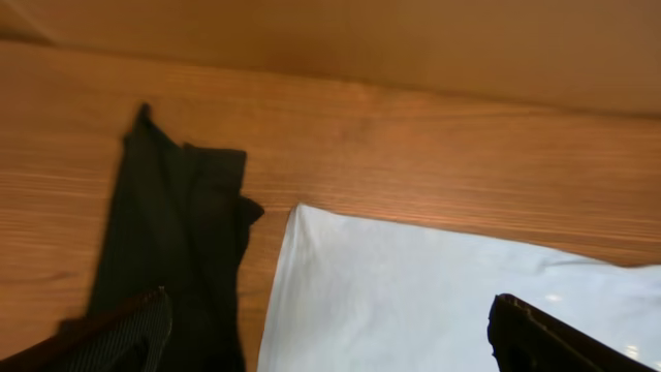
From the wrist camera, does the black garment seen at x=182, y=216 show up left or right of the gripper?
left
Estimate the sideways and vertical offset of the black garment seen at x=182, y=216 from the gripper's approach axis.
left: 0.16 metres / down: 0.11 metres
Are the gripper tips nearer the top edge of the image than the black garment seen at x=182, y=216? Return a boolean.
false
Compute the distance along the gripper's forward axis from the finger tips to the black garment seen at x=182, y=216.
about 0.23 metres
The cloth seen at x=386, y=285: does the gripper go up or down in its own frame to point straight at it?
down
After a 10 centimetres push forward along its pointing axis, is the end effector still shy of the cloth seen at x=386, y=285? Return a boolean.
true
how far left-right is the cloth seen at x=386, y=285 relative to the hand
right: 0.06 metres
